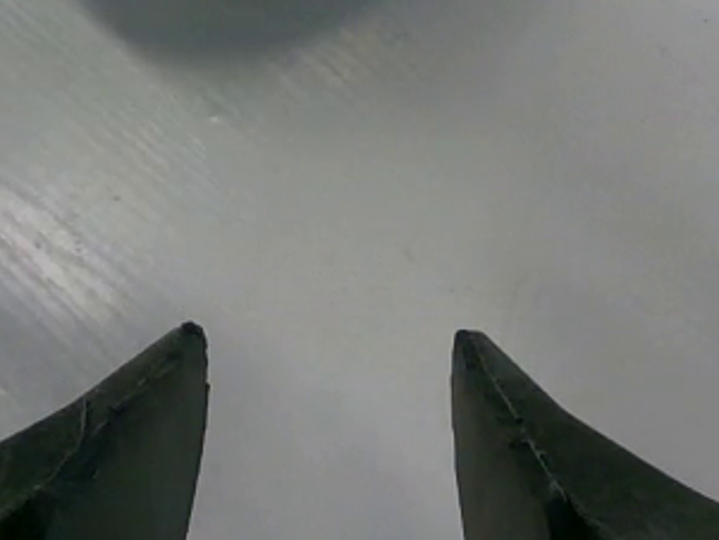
| viewer distance to point [636, 75] (meters) | 0.28 |
| point [218, 240] distance from lens (meters) | 0.28 |
| camera range gap point [588, 34] over point [588, 474] (meters) | 0.19 |
| point [650, 373] distance from viewpoint (meters) | 0.28 |
| camera range to point [426, 65] (meters) | 0.28 |
